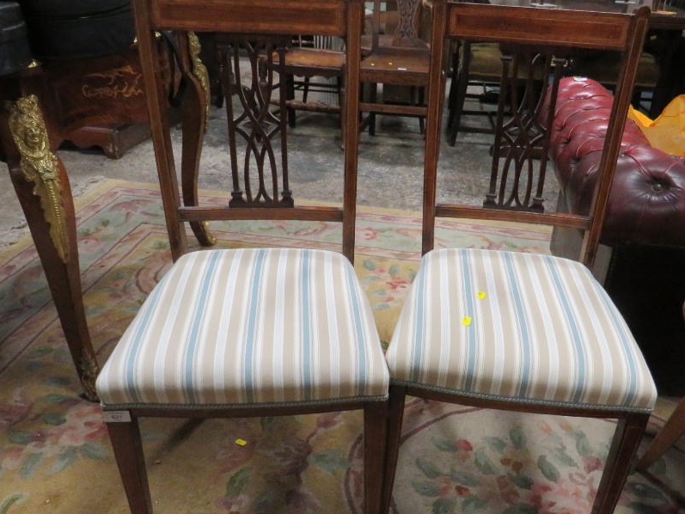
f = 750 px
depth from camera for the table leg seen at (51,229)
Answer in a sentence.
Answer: Measured from the camera, the table leg seen at (51,229) is 1.38 m away.
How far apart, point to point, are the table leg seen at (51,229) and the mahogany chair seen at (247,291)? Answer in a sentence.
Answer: Taking depth into account, the table leg seen at (51,229) and the mahogany chair seen at (247,291) are 0.42 m apart.
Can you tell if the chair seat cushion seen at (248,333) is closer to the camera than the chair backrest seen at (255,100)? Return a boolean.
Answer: True
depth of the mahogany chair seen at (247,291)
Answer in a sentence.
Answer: From the lens, the mahogany chair seen at (247,291) is about 1.26 m away.
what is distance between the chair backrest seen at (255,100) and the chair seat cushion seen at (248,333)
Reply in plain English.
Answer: Straight-line distance, the chair backrest seen at (255,100) to the chair seat cushion seen at (248,333): 0.49 m.
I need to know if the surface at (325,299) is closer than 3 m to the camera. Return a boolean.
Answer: True
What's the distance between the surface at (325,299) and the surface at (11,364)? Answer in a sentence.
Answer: The distance of the surface at (325,299) from the surface at (11,364) is about 0.89 m.
